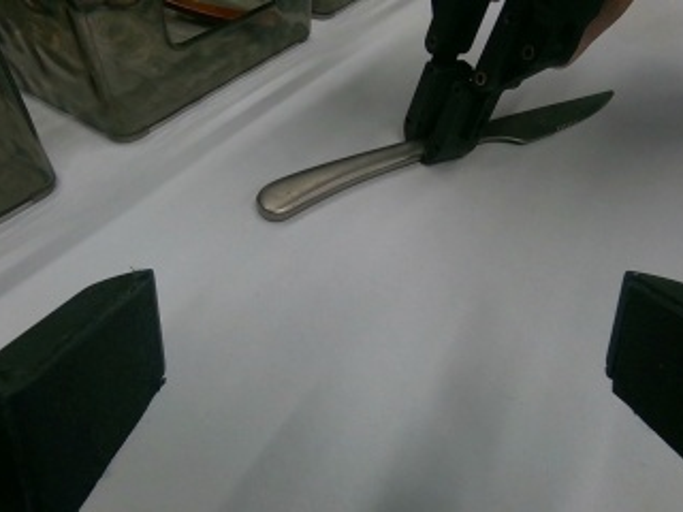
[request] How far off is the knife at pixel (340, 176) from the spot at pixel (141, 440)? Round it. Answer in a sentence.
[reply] The segment joining the spot at pixel (141, 440) and the knife at pixel (340, 176) has a length of 13 centimeters.
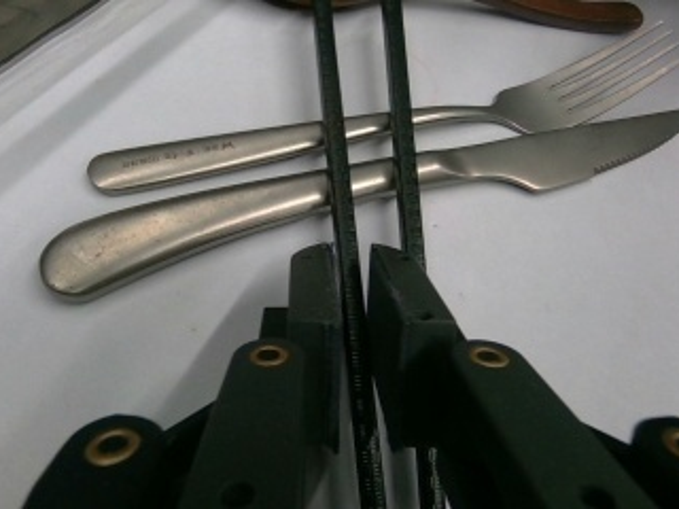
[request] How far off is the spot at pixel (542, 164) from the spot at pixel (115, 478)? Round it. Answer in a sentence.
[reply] The segment joining the spot at pixel (115, 478) and the spot at pixel (542, 164) has a length of 15 centimeters.
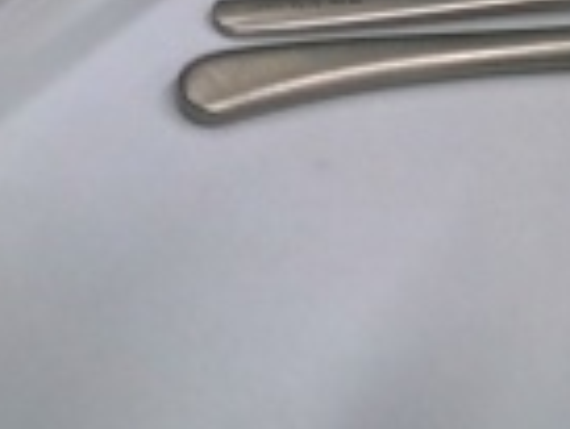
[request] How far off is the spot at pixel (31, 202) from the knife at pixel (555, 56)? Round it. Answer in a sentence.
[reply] The segment joining the knife at pixel (555, 56) and the spot at pixel (31, 202) has a length of 13 centimeters.
